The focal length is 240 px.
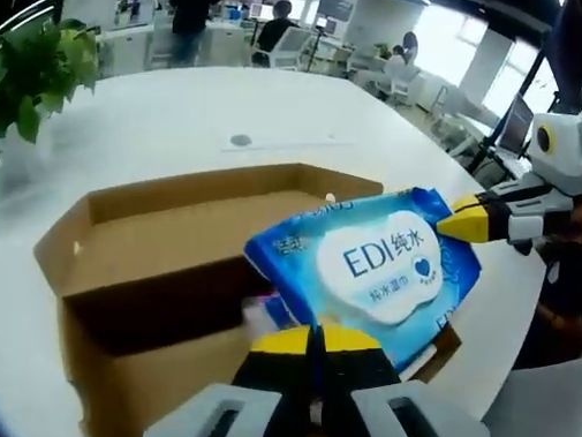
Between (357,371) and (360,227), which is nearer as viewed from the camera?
(357,371)

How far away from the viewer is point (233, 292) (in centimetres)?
20.0

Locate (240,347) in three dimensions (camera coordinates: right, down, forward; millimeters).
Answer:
(-51, 121, 204)

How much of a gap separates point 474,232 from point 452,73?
5.239 m

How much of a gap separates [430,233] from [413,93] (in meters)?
4.815

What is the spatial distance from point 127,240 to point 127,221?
0.050m

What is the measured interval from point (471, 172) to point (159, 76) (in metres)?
1.266

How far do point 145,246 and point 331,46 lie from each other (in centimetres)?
396.9

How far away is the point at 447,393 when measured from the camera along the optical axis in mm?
190

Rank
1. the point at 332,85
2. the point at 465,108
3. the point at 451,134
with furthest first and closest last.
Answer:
the point at 465,108, the point at 451,134, the point at 332,85

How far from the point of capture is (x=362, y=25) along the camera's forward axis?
14.425 feet

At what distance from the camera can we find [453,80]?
3411mm

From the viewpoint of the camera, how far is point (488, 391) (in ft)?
0.609

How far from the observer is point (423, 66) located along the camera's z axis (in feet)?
12.462

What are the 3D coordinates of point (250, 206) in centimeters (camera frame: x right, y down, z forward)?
(-5.0, -1.4, 30.0)

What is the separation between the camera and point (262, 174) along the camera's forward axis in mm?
326

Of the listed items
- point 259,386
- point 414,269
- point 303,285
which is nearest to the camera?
point 259,386

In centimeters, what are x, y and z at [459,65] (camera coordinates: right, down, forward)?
(318.4, -303.5, 318.9)

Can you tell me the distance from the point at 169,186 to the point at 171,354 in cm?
19.0

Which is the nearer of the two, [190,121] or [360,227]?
[360,227]

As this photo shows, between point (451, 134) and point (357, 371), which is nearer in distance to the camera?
point (357, 371)

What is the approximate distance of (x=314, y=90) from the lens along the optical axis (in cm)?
77.3

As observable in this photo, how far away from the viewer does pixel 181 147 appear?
0.395 meters
